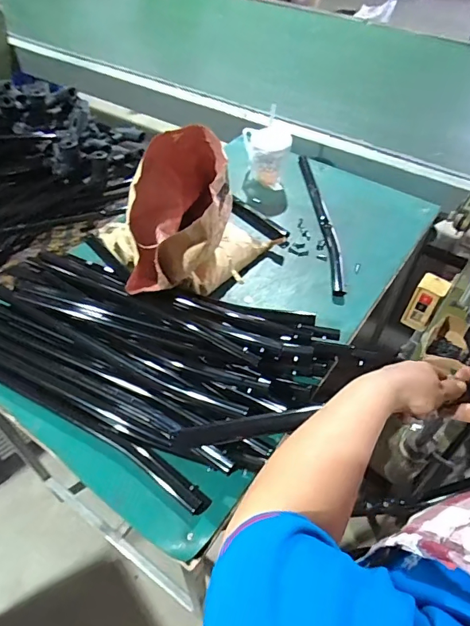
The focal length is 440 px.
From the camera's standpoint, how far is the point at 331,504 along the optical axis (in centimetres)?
32.8

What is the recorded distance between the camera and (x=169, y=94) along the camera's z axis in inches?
57.39

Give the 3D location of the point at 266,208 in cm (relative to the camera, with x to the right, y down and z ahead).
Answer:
(7.8, -25.7, 109.3)

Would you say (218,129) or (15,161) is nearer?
(15,161)

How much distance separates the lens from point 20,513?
1.44 m

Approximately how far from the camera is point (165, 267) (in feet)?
2.44

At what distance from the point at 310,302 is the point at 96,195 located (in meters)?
0.58

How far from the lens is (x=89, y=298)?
78.2 cm

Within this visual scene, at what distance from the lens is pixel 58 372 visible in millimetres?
732

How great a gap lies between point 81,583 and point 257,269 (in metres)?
1.01

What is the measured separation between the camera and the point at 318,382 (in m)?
0.77

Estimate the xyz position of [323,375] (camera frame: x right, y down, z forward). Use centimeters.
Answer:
(15.6, 10.9, 77.3)

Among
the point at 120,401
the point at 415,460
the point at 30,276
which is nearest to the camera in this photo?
the point at 415,460

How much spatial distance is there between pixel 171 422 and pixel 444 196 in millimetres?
937

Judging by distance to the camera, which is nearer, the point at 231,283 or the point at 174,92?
the point at 231,283

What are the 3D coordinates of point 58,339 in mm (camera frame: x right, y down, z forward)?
(-305, 45, 761)

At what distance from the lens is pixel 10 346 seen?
2.506ft

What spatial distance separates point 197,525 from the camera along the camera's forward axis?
610 mm

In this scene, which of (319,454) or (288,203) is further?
(288,203)

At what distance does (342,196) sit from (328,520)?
3.118ft

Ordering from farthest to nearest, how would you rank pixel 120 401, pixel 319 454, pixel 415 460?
1. pixel 120 401
2. pixel 415 460
3. pixel 319 454

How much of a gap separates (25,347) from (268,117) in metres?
1.00

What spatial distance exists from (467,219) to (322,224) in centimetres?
31.8
